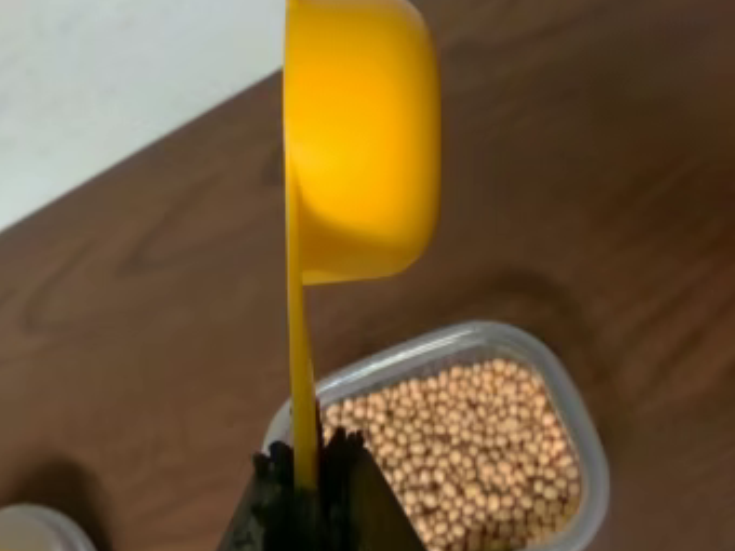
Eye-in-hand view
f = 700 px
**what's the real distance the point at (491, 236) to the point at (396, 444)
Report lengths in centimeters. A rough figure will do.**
16

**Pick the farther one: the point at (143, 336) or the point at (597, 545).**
point at (143, 336)

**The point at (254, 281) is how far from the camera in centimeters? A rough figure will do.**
50

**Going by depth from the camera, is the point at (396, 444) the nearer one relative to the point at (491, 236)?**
yes

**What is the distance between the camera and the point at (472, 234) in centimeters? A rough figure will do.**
46

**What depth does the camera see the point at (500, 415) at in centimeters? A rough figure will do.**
37

